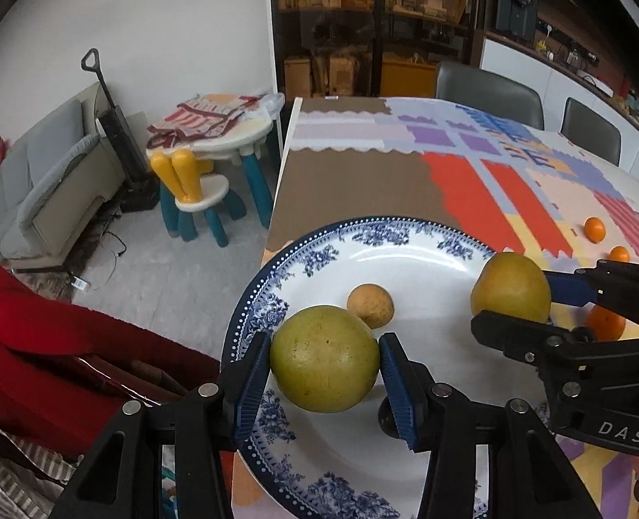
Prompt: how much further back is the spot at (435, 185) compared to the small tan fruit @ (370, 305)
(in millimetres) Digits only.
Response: 119

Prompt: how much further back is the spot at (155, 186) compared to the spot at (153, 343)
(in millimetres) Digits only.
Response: 1194

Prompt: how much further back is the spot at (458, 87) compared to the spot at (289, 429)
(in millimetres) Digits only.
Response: 373

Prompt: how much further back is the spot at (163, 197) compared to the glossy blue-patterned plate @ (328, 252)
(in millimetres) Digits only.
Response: 917

